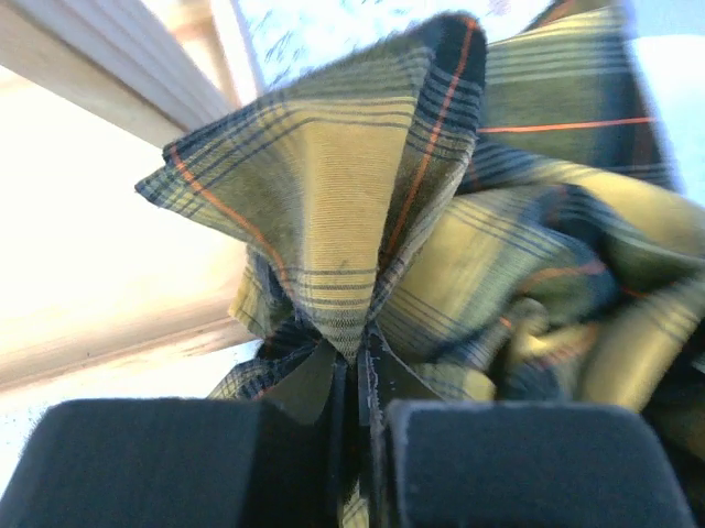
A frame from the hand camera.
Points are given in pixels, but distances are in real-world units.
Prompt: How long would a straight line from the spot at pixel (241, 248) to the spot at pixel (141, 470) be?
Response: Around 29.4 cm, point to point.

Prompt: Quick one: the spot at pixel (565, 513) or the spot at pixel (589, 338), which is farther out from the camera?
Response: The spot at pixel (589, 338) is deeper.

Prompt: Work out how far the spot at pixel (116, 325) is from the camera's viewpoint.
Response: The spot at pixel (116, 325) sits about 31.5 cm away.

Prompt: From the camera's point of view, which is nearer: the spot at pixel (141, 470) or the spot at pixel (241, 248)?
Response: That would be the spot at pixel (141, 470).

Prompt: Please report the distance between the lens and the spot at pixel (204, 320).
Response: Close to 31.6 cm.

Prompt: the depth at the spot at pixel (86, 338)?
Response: Somewhere near 31.5 cm.

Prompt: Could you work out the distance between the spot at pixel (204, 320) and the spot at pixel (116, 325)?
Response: Straight line: 6.6 cm.

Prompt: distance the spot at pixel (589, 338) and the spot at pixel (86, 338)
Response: I get 32.6 cm.

